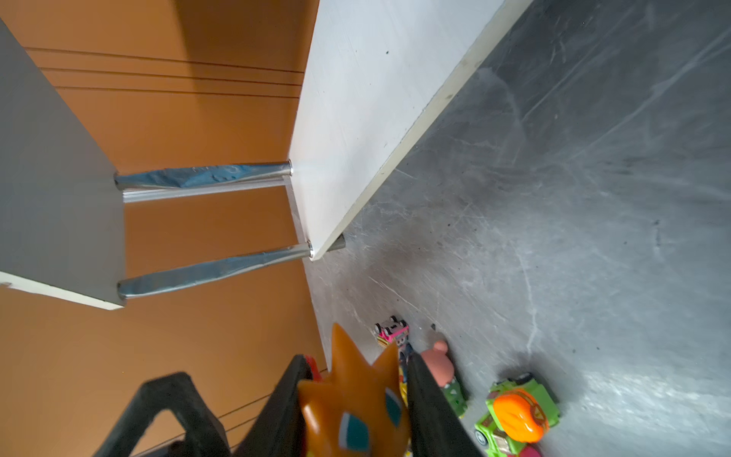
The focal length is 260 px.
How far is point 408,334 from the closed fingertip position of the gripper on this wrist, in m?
0.267

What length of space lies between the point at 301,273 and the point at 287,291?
0.070 meters

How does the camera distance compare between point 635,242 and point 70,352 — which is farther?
point 70,352

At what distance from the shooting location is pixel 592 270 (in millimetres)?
151

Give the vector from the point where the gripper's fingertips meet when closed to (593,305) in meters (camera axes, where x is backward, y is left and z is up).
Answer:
(-0.059, -0.142, 0.003)

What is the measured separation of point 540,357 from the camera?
0.186 metres

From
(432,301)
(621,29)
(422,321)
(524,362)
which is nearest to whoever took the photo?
(621,29)

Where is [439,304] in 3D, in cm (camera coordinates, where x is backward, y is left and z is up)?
(-27.5, -8.8, -8.4)

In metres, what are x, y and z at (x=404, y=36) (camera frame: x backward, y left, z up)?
(-0.167, -0.031, 0.113)

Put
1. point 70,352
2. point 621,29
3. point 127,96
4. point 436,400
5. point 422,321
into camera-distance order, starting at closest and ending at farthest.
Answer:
point 436,400 < point 621,29 < point 422,321 < point 127,96 < point 70,352

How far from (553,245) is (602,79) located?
0.091 meters

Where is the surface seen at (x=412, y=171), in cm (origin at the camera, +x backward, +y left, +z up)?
(-28.1, -6.1, 5.1)

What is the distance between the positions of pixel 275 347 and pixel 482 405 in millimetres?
657

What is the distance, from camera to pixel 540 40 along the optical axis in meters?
0.157

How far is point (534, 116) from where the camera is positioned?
16.6 centimetres

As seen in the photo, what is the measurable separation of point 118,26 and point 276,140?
0.402 meters

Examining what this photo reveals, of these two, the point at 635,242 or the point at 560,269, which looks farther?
the point at 560,269

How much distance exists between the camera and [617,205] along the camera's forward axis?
137 mm

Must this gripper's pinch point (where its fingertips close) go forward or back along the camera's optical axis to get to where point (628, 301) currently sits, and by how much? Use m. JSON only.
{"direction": "forward", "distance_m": 0.044}

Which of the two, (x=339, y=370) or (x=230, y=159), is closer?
(x=339, y=370)

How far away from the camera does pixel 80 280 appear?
0.266m

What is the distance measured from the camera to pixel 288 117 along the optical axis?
71.1cm

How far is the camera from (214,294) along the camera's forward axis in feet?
2.458

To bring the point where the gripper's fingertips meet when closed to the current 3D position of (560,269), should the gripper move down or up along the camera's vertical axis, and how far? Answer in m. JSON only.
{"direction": "up", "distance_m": 0.021}

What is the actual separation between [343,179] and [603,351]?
242 mm

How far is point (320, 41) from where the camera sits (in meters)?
0.289

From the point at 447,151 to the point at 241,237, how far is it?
0.759 meters
